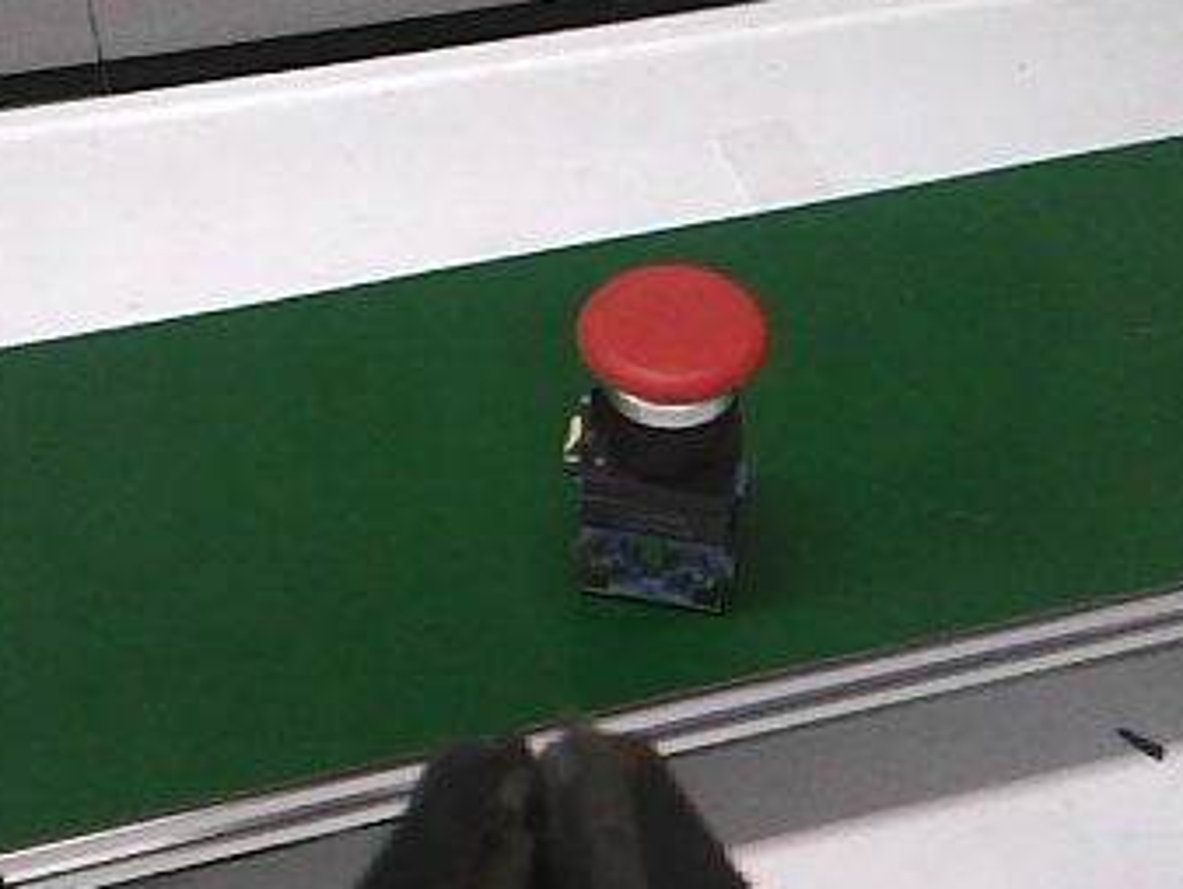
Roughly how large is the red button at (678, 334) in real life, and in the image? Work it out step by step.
Real size ~ 3.8 cm
Endpoints: (579, 334), (768, 334)
Size in pixels = 768 - 579 = 189 px
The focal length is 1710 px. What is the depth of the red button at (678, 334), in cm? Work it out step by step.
Depth = focal length * real size / size in pixels = 1710 * 3.8 / 189 = 34.4 cm
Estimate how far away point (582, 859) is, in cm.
9.9
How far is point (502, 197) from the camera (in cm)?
58.7
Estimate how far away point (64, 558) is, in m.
0.397
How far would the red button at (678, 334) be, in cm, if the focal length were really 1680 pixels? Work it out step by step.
Depth = focal length * real size / size in pixels = 1680 * 3.8 / 189 = 33.8 cm
